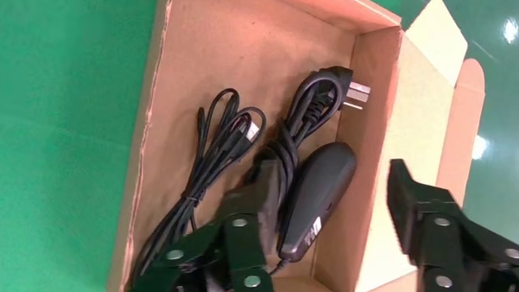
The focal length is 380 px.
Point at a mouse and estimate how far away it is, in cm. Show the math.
Position in the image: (317, 189)
Edges: (279, 250), (344, 143)
Apparent span = sqrt((344 - 279)^2 + (250 - 143)^2) = 125 px
True span: about 9.6 cm
Depth = focal length * true span / apparent span = 380 * 9.6 / 125 = 29.2 cm
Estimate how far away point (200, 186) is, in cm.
24.3
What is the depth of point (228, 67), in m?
0.26
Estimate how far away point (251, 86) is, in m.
0.27
